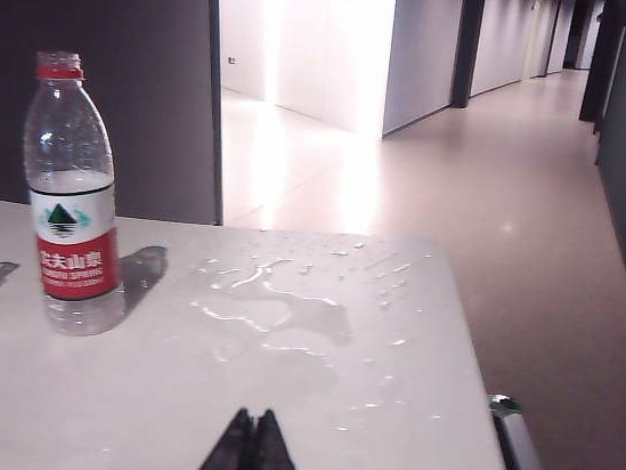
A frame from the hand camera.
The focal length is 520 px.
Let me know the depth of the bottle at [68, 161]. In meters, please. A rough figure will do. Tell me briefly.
From the lens, the bottle at [68, 161] is about 0.40 m away.
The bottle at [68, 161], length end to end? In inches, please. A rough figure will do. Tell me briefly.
Lengthwise, the bottle at [68, 161] comes in at around 9 in.
